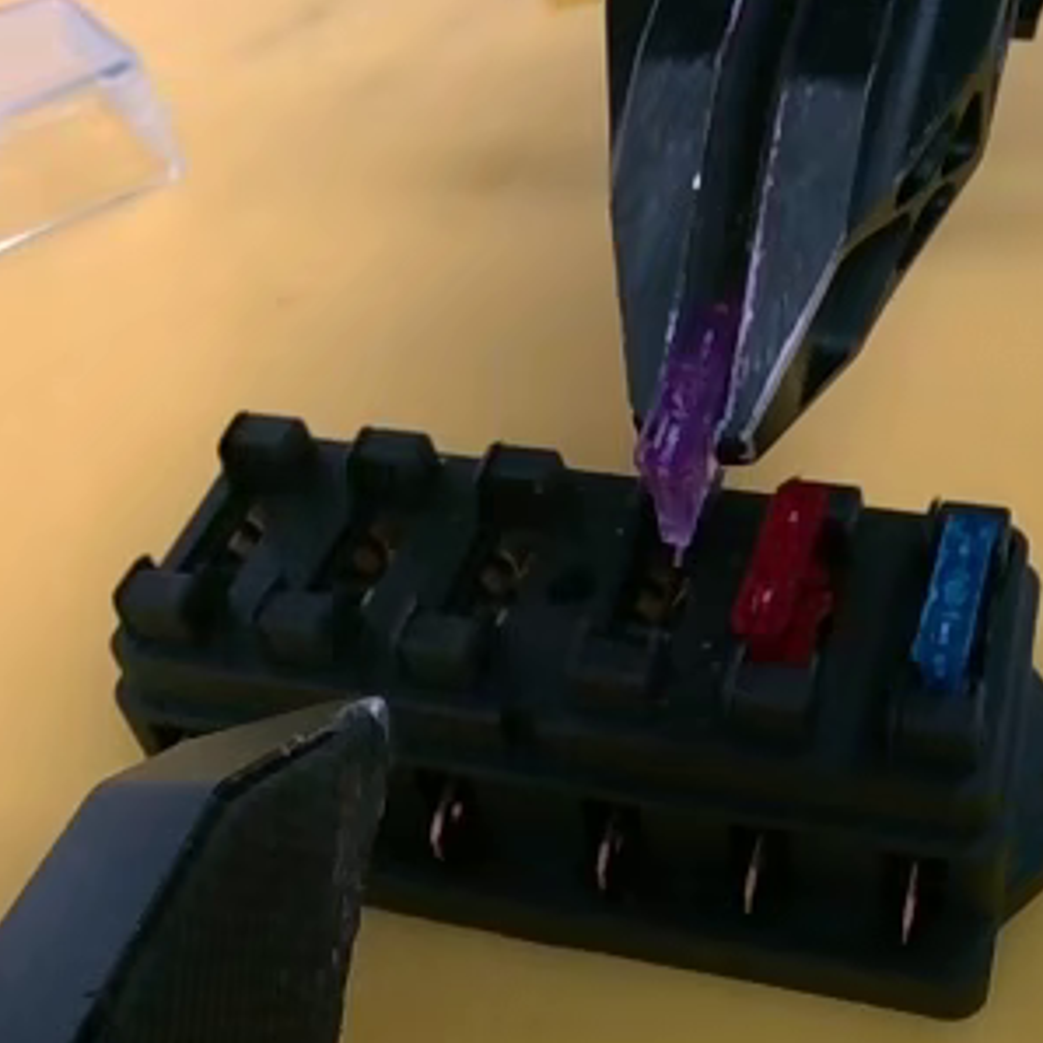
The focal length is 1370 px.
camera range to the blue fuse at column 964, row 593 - 126 mm
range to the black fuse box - 129 mm
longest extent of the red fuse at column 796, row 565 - 19 mm
